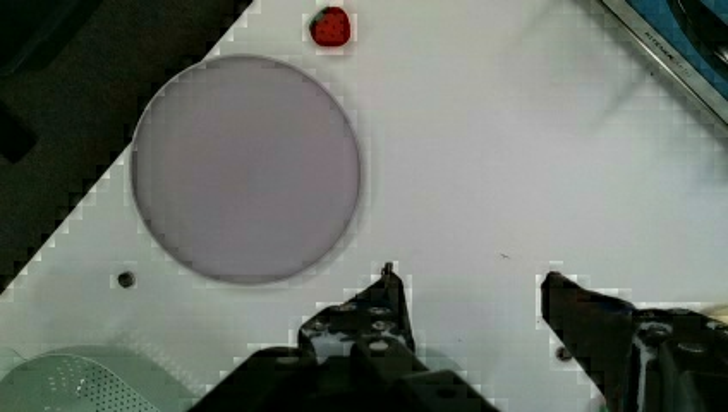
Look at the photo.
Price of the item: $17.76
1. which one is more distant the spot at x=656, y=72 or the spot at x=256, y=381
The spot at x=656, y=72.
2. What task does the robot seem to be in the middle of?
It seems to be getting ready to handle items on a table, though its open gripper isn't holding anything yet.
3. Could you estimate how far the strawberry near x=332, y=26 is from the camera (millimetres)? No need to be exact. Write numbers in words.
Five hundred forty-eight millimetres.
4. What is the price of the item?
The item's price is $17.76.
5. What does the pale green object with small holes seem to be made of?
Plastic
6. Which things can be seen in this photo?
A strawberry, a round greyish-pink disc, a pale green perforated container, part of a metal-edged blue object and black gripper fingers are on or above a white surface.
